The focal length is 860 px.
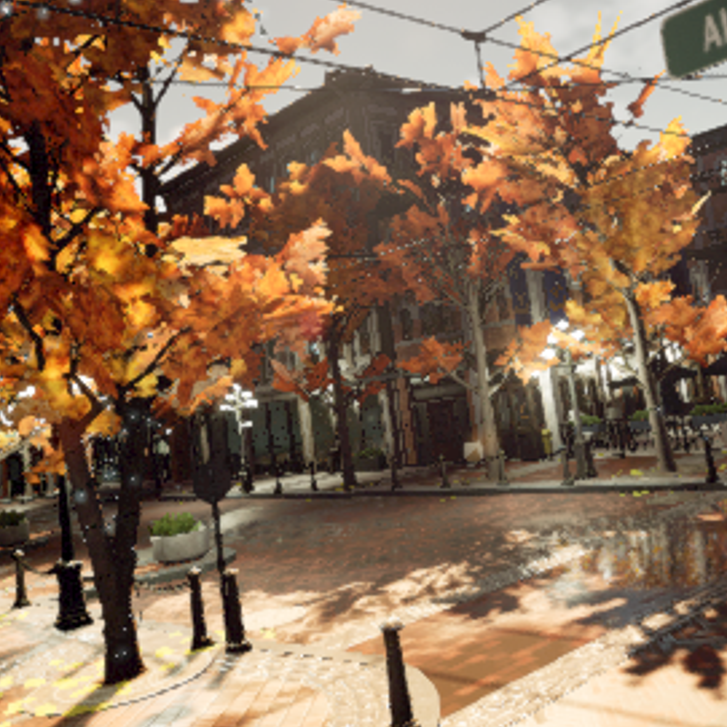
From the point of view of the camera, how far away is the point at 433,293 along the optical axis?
2328 cm

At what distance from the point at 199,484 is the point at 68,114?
180 inches

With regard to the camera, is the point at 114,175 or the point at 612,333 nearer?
the point at 114,175

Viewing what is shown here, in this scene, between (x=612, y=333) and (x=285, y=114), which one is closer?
(x=612, y=333)

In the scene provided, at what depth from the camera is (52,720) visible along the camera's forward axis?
28.7 ft

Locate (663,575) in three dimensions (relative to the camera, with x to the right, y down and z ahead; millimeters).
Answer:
(3733, 2556, 10531)

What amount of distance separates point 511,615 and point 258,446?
1136 inches

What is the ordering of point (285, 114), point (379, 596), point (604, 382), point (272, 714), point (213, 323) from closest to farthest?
point (272, 714) < point (213, 323) < point (379, 596) < point (604, 382) < point (285, 114)

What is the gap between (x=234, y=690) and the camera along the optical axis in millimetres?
8833

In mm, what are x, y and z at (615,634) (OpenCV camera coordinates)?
(2539, 2638, 8610)

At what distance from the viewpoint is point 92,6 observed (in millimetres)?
9239

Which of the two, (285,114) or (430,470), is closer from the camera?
(430,470)

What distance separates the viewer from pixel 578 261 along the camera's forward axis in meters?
17.8

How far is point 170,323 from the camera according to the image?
29.8 ft

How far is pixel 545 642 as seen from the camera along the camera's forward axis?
8.76 m

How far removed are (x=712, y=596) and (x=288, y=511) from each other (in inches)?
631

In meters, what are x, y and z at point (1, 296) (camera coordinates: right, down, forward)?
(-3.16, -0.65, 8.01)

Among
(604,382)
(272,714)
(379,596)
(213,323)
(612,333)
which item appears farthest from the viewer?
(604,382)

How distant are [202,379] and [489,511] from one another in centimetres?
1018

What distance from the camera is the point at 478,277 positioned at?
2226 centimetres

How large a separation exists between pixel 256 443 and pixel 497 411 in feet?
46.7

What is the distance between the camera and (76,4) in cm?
907

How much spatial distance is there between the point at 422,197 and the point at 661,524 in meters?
11.0
